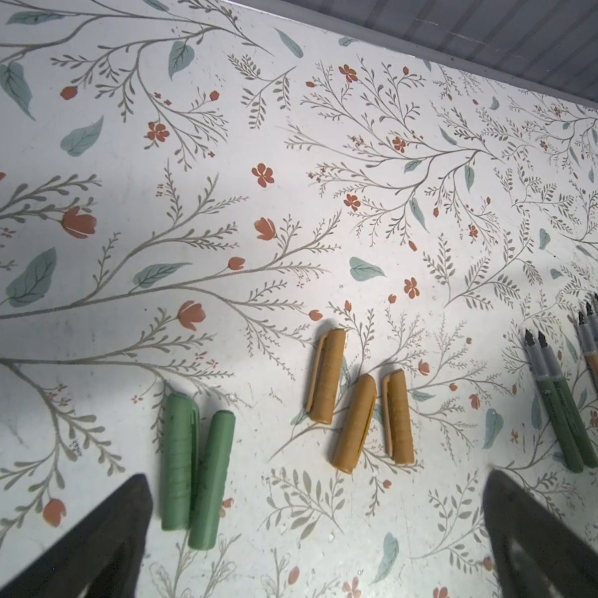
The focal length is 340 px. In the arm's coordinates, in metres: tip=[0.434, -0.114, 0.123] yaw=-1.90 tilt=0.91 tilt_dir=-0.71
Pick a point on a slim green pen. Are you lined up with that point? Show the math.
Slim green pen: pixel (213, 470)
Going straight down, the gripper lands at: (233, 460)
Gap right in the image ≈ -0.013 m
Gap up in the image ≈ -0.002 m
Image right, in the arm's axes = (cos(yaw), sin(yaw)) = (cos(-1.90), sin(-1.90)) = (-0.323, -0.946)
Image up, in the arm's axes = (-sin(yaw), cos(yaw)) = (0.946, -0.323)
Move = gap right · image right + gap up · image up = -0.013 · (-0.323, -0.946) + (-0.002) · (0.946, -0.323) = (0.002, 0.013) m
Goal = tip + move = (0.434, -0.114) + (0.002, 0.013) = (0.436, -0.101) m
Distance to move = √(0.002² + 0.013²) = 0.013 m
Lined up (within 0.02 m)? 0.013 < 0.02, so yes
